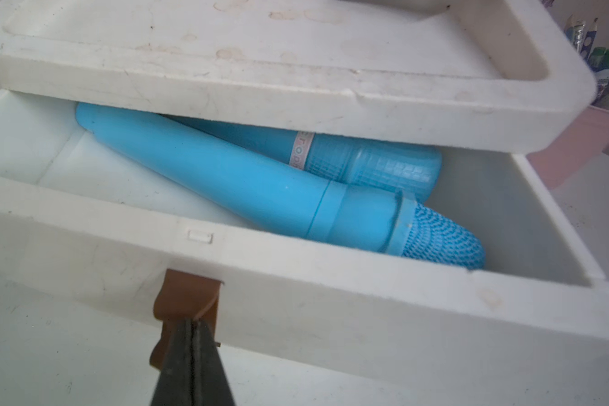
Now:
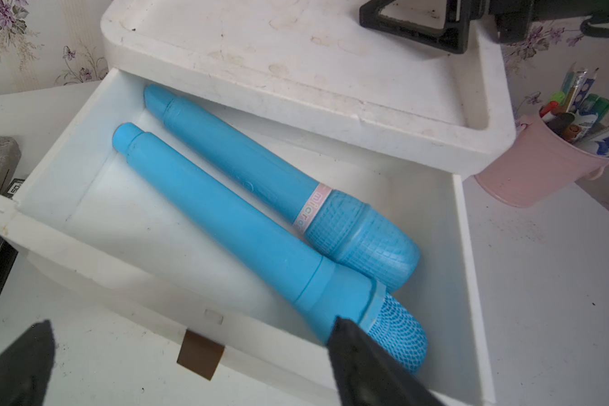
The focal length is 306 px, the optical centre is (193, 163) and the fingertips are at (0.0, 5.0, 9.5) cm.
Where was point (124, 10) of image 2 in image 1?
[10, 12]
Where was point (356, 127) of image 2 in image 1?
[353, 109]
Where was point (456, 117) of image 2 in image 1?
[490, 74]
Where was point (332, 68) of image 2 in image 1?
[302, 43]
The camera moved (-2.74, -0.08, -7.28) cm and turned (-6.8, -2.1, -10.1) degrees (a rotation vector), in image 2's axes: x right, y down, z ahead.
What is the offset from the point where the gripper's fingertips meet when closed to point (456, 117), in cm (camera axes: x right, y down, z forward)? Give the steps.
Same point in image 1: (490, 74)
Lens distortion: small
With the camera's turn undone = (490, 74) rotated by (6.8, 2.1, 10.1) degrees = (538, 88)
Disparity in x = 538 - 456 = 82 px
Pixels from centre = 538 - 193 = 345 px
Depth = (focal length * move right - pixels from centre * move ahead) / disparity = (306 * (-2.74) - 345 * (-7.28)) / 82 = (-838.44 - (-2511.6)) / 82 = 1673.16 / 82 = 20.4 cm
Right of the camera: about 17.5 cm
Down from the camera: about -2.9 cm
From the fingertips = (right, down, depth) - fingertips = (17.5, -2.9, 20.4) - (0.0, 5.0, 9.5) = (17.5, -7.9, 10.9) cm
Between the fingers? no
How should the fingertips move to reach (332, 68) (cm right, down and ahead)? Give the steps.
Same point in image 1: (302, 43)
Lens distortion: small
With the camera's turn undone = (302, 43) rotated by (6.8, 2.1, 10.1) degrees = (345, 21)
Disparity in y = 21 - 68 = -47 px
Pixels from centre = 21 - 163 = -142 px
Depth = (focal length * move down - pixels from centre * move ahead) / disparity = (306 * (-0.08) - (-142) * (-7.28)) / (-47) = (-24.48 - 1033.76) / (-47) = -1058.24 / (-47) = 22.5 cm
Right of the camera: about 10.2 cm
Down from the camera: about -6.6 cm
From the fingertips = (right, down, depth) - fingertips = (10.2, -6.6, 22.5) - (0.0, 5.0, 9.5) = (10.2, -11.6, 13.0) cm
Between the fingers? no
